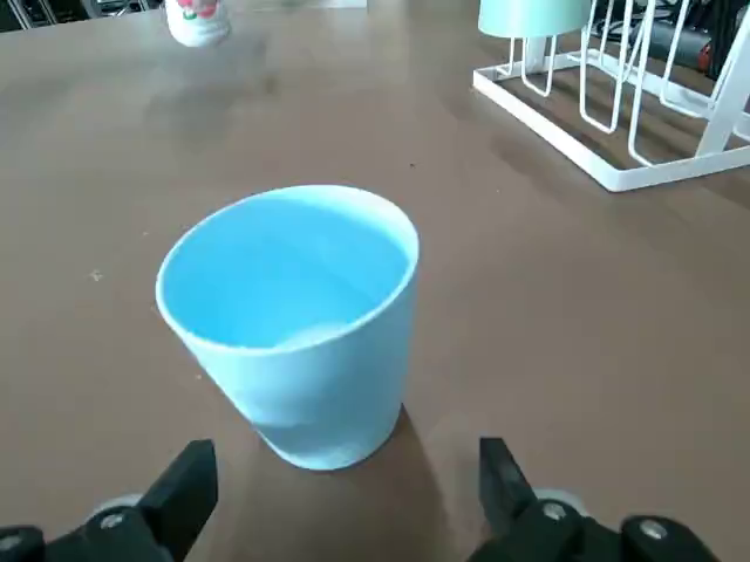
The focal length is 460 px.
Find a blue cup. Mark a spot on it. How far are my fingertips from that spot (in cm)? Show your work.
Where the fingertips would meet: pixel (351, 441), depth ≈ 15.6 cm
Blue cup: pixel (285, 292), depth ≈ 17.5 cm
Ahead = object depth - fingertip depth = 17.5 - 15.6 = 1.9 cm
Right of the fingertips ≈ -2.7 cm
Down from the fingertips ≈ -5.1 cm
Total distance = √(ahead² + right² + down²) = √(1.9² + (-2.7)² + (-5.1)²) = 6.1 cm
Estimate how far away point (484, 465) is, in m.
0.128
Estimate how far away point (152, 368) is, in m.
0.214
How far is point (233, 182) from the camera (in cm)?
34.6
